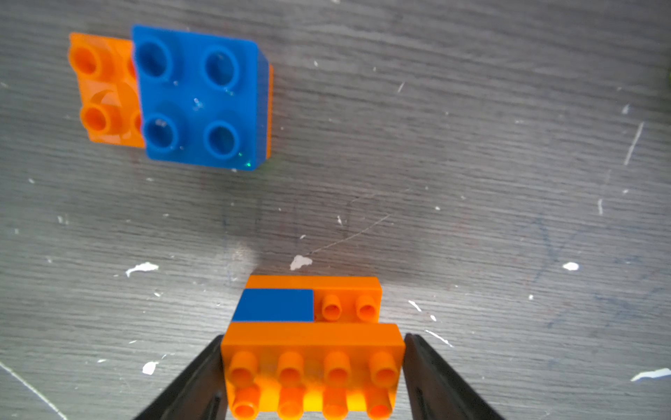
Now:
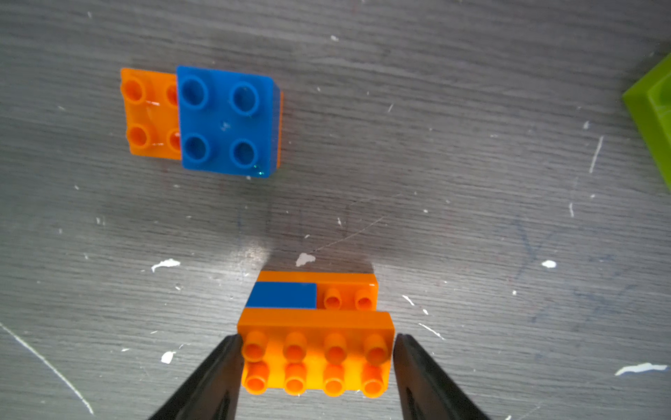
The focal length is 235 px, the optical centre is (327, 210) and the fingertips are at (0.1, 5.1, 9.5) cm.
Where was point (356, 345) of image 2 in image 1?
[360, 365]
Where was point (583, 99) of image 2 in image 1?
[625, 79]
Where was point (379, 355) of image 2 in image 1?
[387, 376]
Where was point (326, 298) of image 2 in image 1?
[325, 307]
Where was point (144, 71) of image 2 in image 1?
[99, 37]
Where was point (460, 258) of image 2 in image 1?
[473, 260]
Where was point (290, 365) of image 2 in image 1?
[284, 388]
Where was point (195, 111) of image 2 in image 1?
[157, 85]
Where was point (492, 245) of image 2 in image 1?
[510, 246]
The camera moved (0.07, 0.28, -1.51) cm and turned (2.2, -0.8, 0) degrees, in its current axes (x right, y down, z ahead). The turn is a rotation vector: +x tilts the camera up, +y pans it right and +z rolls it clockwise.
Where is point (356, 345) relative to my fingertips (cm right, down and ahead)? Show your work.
In image 1: (360, 365)
Lens distortion: small
With the camera's turn undone = (360, 365) rotated by (-2.2, 0.8, 0) degrees = (364, 379)
Parallax in y = 379 - 345 = 34 px
Pixels from centre = 379 - 210 = 169 px
Depth = (focal length * move down - pixels from centre * move ahead) / parallax = (235 * 0.28 - 169 * (-1.51)) / 34 = (65.8 - (-255.19)) / 34 = 320.99 / 34 = 9.4 cm
Right of the camera ≈ 1.2 cm
Down from the camera ≈ 5.0 cm
From the fingertips = (right, down, depth) - fingertips = (1.2, 5.0, 9.4) - (0.1, 5.1, 9.5) = (1.1, -0.1, -0.1) cm
Between the fingers? yes
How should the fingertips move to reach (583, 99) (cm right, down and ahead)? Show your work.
In image 1: (625, 79)
Lens distortion: small
With the camera's turn undone = (625, 79) rotated by (-2.2, 0.8, 0) degrees = (627, 88)
Parallax in x = 627 - 583 = 44 px
Pixels from centre = 627 - 327 = 300 px
Depth = (focal length * move right - pixels from centre * move ahead) / parallax = (235 * 0.07 - 300 * (-1.51)) / 44 = (16.45 - (-453)) / 44 = 469.45 / 44 = 10.7 cm
Right of the camera ≈ 11.7 cm
Down from the camera ≈ -4.7 cm
From the fingertips = (right, down, depth) - fingertips = (11.7, -4.7, 10.7) - (0.1, 5.1, 9.5) = (11.6, -9.8, 1.2) cm
Between the fingers? no
